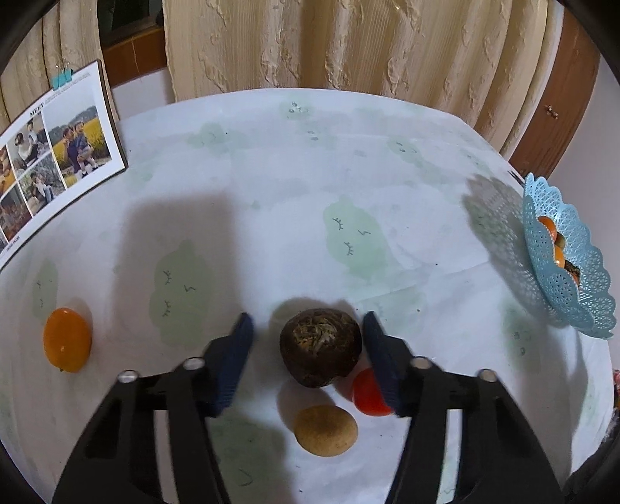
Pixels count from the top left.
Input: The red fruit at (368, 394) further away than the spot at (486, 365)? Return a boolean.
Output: false
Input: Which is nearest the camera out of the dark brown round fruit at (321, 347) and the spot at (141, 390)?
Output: the spot at (141, 390)
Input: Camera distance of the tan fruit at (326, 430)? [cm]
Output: 8.1 centimetres
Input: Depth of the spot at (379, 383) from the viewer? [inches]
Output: 3.2 inches
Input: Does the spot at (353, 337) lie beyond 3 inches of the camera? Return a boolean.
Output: true
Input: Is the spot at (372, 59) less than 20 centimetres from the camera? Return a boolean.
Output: false
